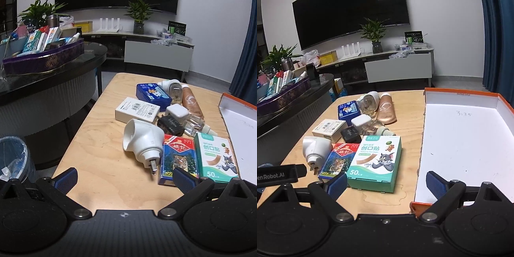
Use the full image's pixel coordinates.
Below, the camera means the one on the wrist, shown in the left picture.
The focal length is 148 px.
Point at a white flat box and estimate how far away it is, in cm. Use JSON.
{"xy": [137, 110], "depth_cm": 28.2}
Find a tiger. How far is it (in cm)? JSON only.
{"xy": [179, 158], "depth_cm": 21.0}
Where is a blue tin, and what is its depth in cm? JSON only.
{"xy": [153, 94], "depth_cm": 32.1}
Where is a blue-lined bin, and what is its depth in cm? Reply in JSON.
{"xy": [3, 156], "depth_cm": 38.8}
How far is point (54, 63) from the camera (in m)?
0.331
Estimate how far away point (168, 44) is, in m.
1.073
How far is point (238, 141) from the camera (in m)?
0.271
